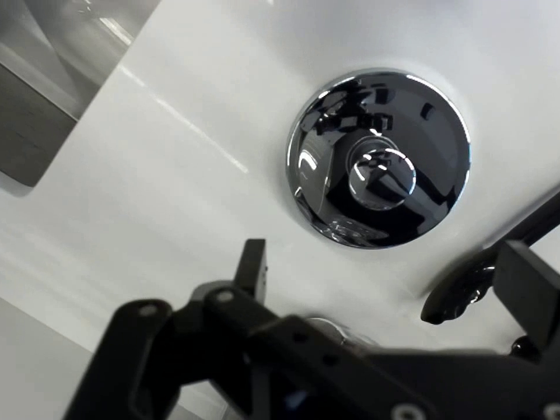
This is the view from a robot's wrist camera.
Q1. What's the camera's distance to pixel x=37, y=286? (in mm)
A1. 363

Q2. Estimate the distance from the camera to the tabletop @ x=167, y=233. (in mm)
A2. 338

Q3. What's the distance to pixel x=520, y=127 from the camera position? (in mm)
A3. 289

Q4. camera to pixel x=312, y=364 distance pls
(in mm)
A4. 83

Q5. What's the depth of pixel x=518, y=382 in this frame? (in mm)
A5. 84

